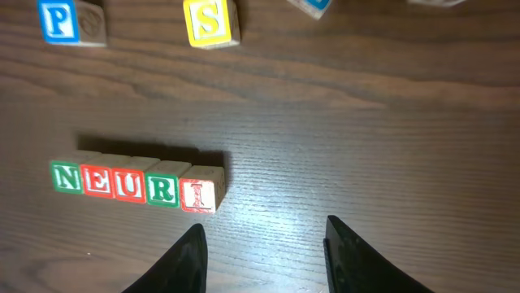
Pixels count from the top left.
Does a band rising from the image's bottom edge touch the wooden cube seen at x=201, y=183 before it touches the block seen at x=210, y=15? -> yes
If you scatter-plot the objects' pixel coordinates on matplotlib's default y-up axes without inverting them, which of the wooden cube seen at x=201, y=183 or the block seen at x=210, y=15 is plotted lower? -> the block
